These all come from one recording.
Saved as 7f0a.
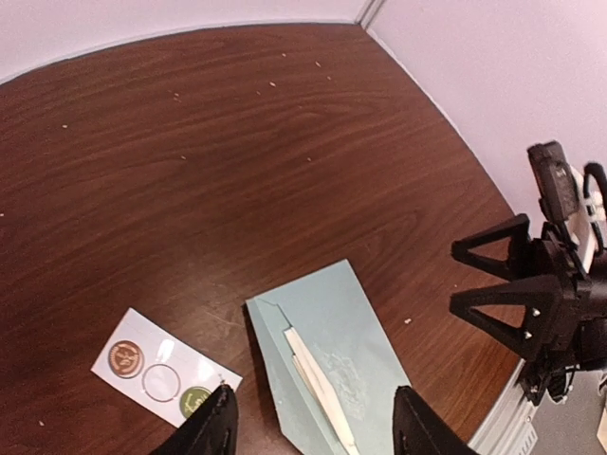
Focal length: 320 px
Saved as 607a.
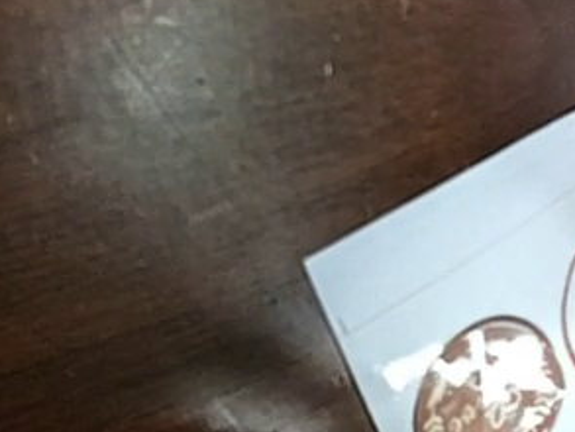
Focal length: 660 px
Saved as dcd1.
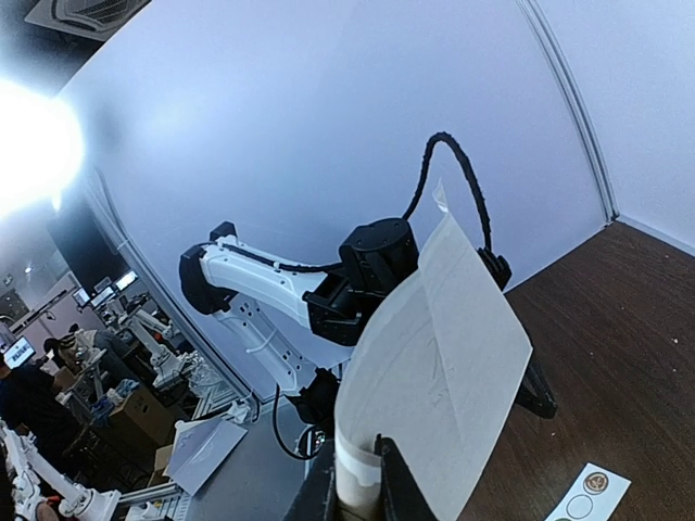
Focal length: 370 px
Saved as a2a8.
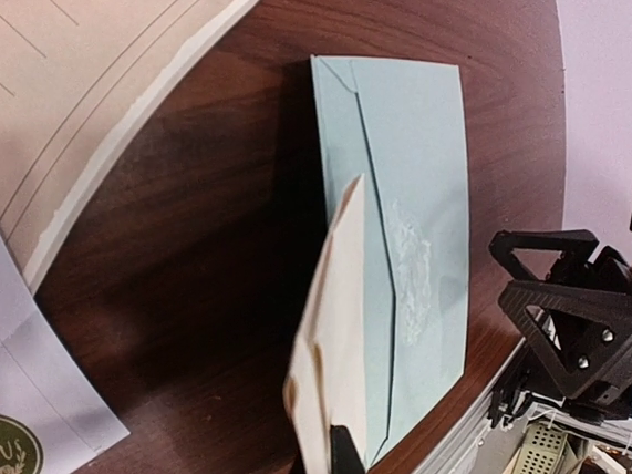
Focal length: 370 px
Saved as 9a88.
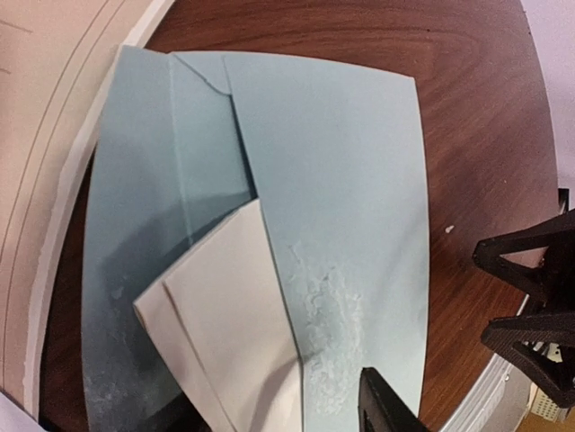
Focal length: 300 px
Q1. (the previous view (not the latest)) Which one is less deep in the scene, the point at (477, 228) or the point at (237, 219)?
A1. the point at (237, 219)

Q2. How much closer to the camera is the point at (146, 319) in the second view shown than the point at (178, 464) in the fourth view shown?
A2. 0.8 inches

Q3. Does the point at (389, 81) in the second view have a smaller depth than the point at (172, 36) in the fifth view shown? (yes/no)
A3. no

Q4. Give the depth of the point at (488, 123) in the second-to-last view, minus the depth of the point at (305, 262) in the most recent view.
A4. 5.1 inches

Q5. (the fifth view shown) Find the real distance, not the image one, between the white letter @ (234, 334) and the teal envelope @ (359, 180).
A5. approx. 2.8 inches

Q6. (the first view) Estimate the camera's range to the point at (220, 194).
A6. approx. 12.5 inches

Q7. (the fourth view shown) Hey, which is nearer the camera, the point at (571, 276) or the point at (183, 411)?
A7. the point at (183, 411)

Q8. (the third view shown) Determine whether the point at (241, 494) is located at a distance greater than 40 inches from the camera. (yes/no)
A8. no

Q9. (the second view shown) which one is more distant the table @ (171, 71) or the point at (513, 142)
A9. the point at (513, 142)

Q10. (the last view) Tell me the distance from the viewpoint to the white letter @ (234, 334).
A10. approx. 3.2 inches

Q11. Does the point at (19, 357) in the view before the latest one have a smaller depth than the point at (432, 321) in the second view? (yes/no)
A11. yes

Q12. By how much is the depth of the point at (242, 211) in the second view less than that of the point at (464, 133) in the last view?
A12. 2.6 inches

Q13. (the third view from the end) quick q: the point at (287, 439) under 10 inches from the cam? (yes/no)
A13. no

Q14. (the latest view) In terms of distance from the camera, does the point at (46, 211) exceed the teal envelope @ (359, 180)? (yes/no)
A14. no

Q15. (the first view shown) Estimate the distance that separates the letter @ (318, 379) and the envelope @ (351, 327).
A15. approx. 2.5 inches

